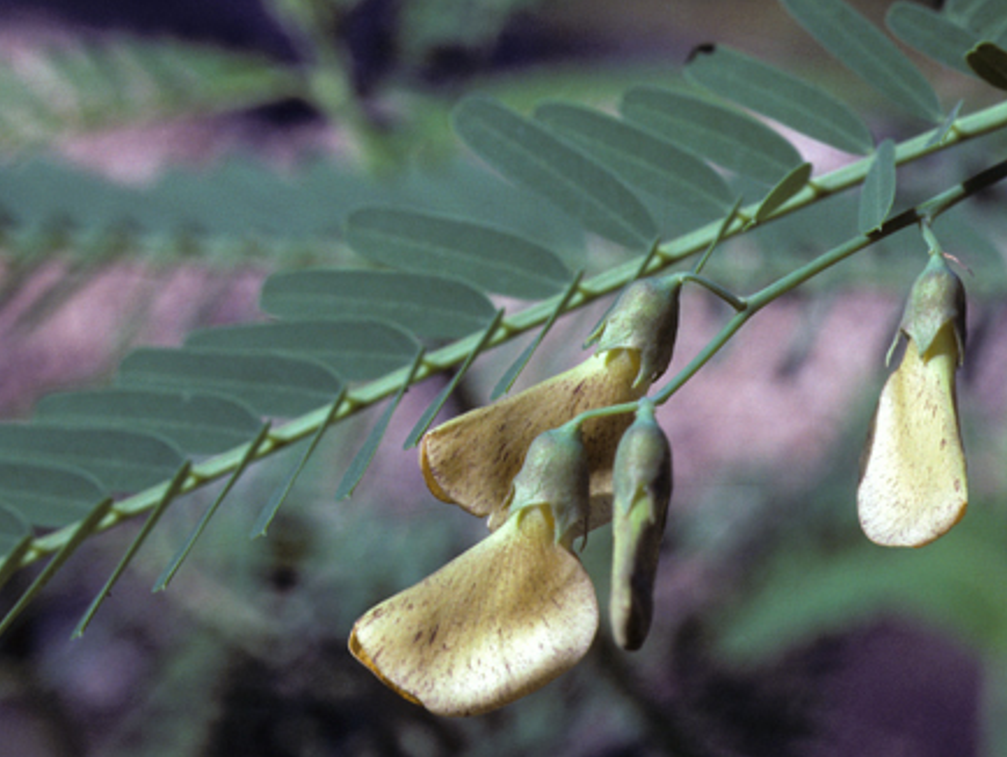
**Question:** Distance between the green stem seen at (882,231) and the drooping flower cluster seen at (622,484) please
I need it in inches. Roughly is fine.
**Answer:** around 1 inch

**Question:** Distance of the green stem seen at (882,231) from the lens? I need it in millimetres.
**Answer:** around 95 millimetres

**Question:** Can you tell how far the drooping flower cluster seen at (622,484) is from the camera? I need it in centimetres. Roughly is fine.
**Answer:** around 9 centimetres

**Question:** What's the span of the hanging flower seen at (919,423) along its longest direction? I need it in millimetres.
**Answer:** around 18 millimetres

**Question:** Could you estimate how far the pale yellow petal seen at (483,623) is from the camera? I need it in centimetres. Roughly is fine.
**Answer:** around 9 centimetres

